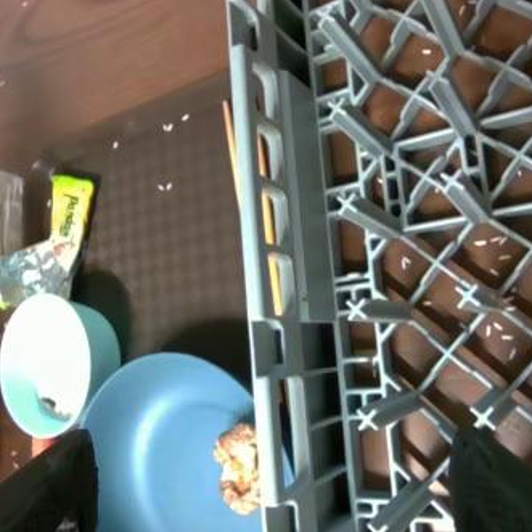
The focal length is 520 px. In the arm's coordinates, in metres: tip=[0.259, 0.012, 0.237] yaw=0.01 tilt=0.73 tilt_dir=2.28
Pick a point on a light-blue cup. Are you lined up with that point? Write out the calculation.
Light-blue cup: at (60, 344)
Spot straight below the gripper: (484, 381)
Error right in the picture ≈ -0.358 m
Error up in the picture ≈ 0.016 m
Picture right, in the arm's axes = (cos(yaw), sin(yaw)) = (cos(0.01), sin(0.01)) = (1.000, 0.010)
Picture up, in the arm's axes = (-sin(yaw), cos(yaw)) = (-0.010, 1.000)
Move = error right * picture right + error up * picture up = -0.358 * (1.000, 0.010) + 0.016 * (-0.010, 1.000) = (-0.358, 0.012) m
New position = tip + move = (0.259, 0.012) + (-0.358, 0.012) = (-0.099, 0.024) m
Length of the move = sqrt((-0.358)^2 + 0.012^2) = 0.358 m
Lined up (within 0.02 m)? 0.358 >= 0.02, so no
